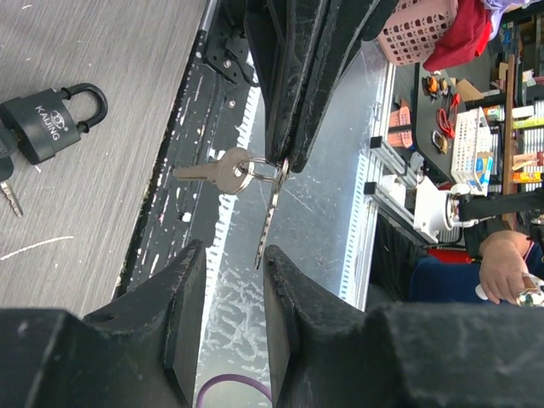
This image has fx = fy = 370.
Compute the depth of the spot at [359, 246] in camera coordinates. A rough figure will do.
824 mm

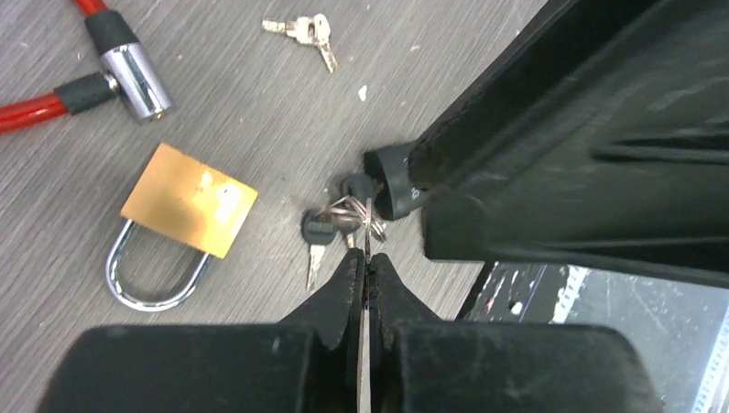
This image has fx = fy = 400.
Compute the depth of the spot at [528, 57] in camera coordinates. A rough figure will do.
83 mm

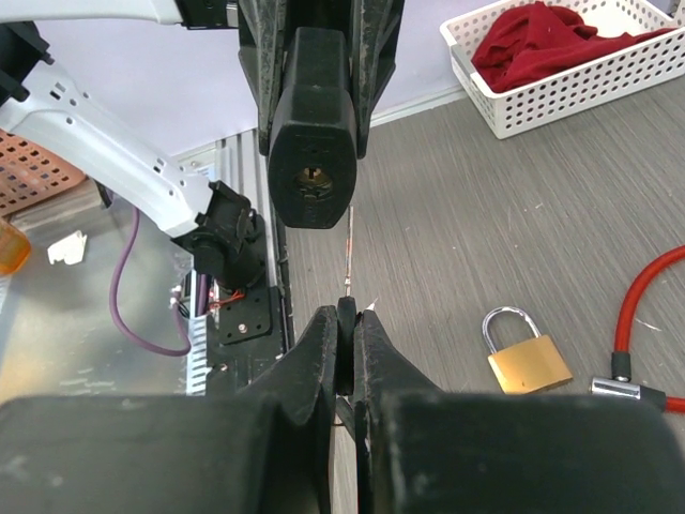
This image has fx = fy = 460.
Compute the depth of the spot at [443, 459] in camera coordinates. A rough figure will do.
31 mm

